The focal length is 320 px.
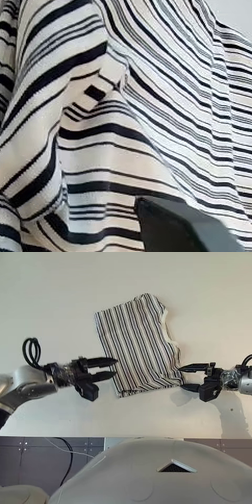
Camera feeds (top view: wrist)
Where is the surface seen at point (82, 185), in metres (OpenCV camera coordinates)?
(-0.015, 0.021, 0.110)

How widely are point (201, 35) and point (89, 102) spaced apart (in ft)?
0.57

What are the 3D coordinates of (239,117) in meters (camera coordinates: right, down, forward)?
(0.089, -0.005, 0.292)

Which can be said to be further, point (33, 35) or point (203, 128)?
point (203, 128)

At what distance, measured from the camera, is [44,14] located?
109 millimetres

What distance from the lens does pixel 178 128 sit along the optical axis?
0.671ft

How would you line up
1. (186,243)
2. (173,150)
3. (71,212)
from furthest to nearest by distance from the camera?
(173,150)
(71,212)
(186,243)

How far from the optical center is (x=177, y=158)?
0.20 metres

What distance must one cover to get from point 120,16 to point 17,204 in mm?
115

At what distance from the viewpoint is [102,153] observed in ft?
0.38

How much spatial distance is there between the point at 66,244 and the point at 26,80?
55mm

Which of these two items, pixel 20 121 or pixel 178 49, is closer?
pixel 20 121

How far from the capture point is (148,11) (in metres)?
0.20

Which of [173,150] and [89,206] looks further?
[173,150]

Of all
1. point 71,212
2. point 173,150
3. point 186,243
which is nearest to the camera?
point 186,243

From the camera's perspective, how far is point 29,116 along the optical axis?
0.09 m

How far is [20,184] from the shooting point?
0.09m

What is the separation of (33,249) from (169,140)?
11.2cm

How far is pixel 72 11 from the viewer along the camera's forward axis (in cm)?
11.0

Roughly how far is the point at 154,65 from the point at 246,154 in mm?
137

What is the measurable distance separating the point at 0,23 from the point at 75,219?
0.08m

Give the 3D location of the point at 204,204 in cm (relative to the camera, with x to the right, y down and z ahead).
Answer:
(4.8, 4.9, 20.8)

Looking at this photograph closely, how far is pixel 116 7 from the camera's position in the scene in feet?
0.56
